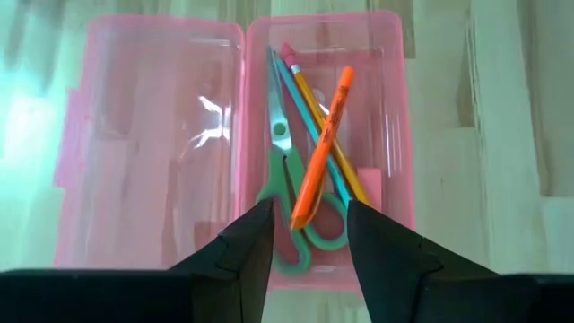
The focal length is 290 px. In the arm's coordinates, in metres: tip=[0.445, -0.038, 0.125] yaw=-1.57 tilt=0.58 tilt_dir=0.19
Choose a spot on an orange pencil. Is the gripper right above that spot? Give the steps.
Orange pencil: at (301, 216)
Going straight down, the gripper lands at: (322, 222)
Offset right in the picture ≈ -0.015 m
Offset up in the picture ≈ 0.004 m
Picture right, in the arm's axes = (cos(yaw), sin(yaw)) = (cos(-1.57), sin(-1.57)) = (0.001, -1.000)
Picture up, in the arm's axes = (-sin(yaw), cos(yaw)) = (1.000, 0.001)
Move = offset right × picture right + offset up × picture up = -0.015 × (0.001, -1.000) + 0.004 × (1.000, 0.001) = (0.004, 0.015) m
Goal = tip + move = (0.445, -0.038) + (0.004, 0.015) = (0.449, -0.023) m
Length of the move = √(0.004² + 0.015²) = 0.016 m
Lined up (within 0.02 m)? 0.016 < 0.02, so yes
